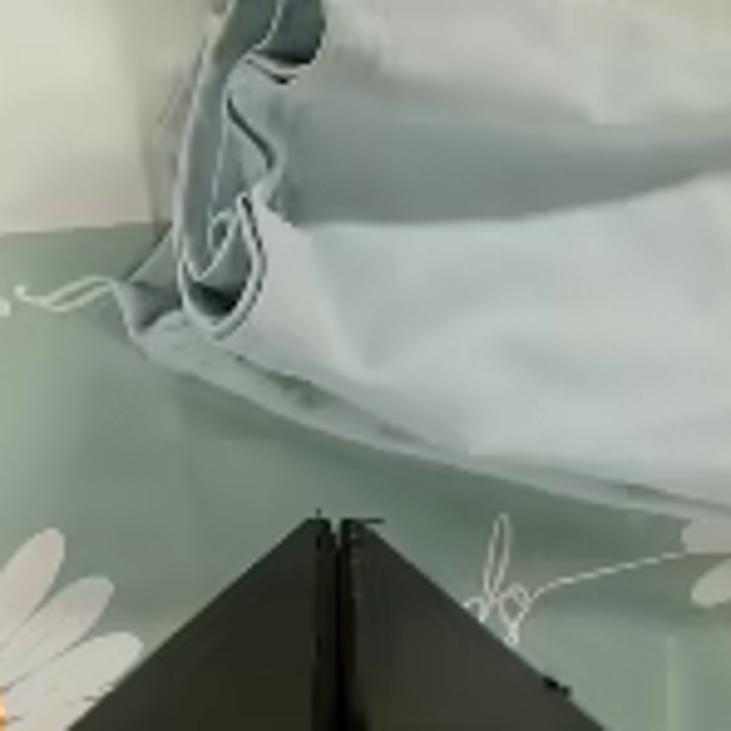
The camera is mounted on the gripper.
What is the distance between the camera and the spot at pixel [634, 585]?
Answer:
41.3 centimetres.
Camera-to-spot at pixel [377, 451] range?
Answer:
37.6 centimetres.
Is the spot at pixel [209, 461] nearer the camera than the spot at pixel [698, 590] is?
Answer:
Yes.
Tell me the distance from the viewpoint to the spot at pixel [254, 526].
Answer:
35.8 centimetres.
Range to the spot at pixel [41, 279]?
Answer:
33.8 centimetres.
how far is the spot at pixel [175, 619] from the spot at pixel [377, 451] in real life
Answer:
8.2 centimetres.
Check whether the distance from the camera to the spot at pixel [175, 619] is below 80 centimetres.
Answer:
Yes.
